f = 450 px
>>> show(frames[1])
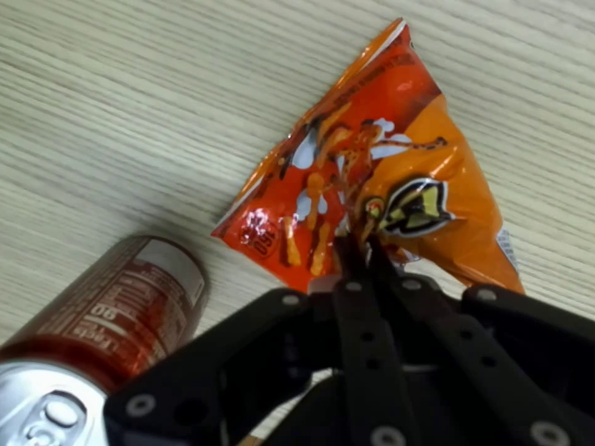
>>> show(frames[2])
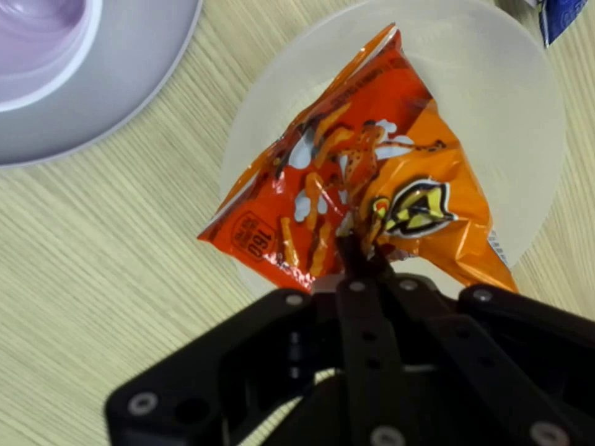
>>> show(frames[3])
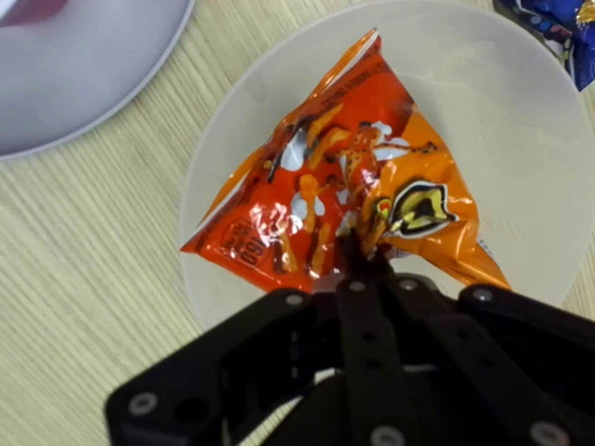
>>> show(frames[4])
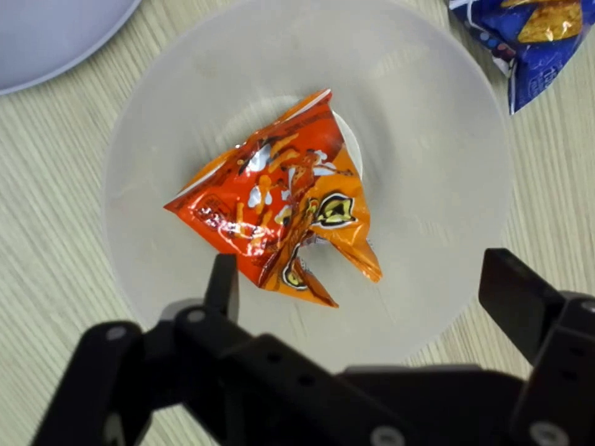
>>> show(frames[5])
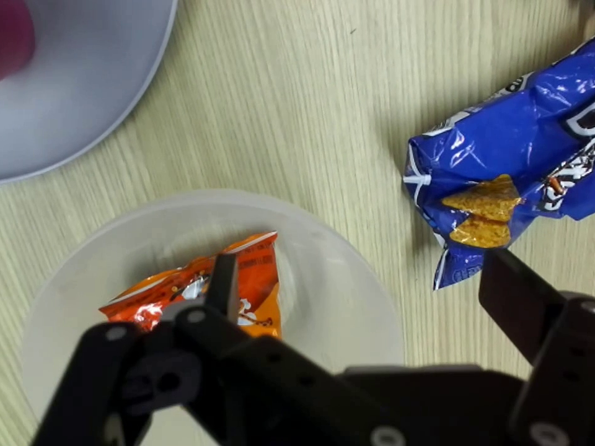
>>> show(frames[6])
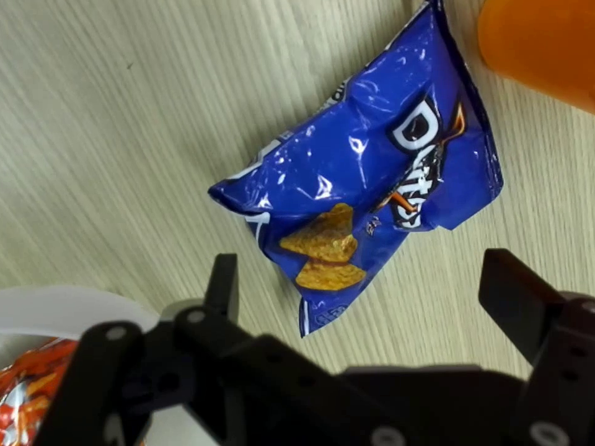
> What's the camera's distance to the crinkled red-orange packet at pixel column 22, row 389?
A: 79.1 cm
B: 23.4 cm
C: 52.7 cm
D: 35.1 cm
B: 23.4 cm
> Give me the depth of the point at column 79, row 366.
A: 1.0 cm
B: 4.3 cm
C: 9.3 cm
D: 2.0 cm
C: 9.3 cm
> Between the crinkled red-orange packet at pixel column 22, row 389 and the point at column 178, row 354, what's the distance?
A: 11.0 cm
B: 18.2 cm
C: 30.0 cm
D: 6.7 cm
B: 18.2 cm
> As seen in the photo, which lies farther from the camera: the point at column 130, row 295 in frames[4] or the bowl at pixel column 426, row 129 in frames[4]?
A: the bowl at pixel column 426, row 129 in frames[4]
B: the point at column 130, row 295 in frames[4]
A: the bowl at pixel column 426, row 129 in frames[4]
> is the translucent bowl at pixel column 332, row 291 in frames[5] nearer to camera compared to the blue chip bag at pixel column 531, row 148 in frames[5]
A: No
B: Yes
A: No
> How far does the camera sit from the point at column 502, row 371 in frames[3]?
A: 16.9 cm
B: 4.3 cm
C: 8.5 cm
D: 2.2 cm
C: 8.5 cm
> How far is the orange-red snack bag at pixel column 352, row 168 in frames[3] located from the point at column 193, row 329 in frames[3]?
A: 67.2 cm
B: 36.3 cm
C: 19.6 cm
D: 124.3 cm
C: 19.6 cm
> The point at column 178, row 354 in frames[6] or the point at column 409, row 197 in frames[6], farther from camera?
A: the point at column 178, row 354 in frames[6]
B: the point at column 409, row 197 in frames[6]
B: the point at column 409, row 197 in frames[6]
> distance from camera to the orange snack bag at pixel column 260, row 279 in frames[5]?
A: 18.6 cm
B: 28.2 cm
B: 28.2 cm
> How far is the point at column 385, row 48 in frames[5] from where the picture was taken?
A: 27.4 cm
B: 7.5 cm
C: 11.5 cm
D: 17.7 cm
A: 27.4 cm
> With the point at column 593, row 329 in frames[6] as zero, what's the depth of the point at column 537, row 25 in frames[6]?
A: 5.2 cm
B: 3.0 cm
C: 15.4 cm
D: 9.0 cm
D: 9.0 cm
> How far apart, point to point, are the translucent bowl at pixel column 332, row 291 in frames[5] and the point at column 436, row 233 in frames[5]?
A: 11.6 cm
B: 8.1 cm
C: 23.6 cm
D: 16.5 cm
B: 8.1 cm
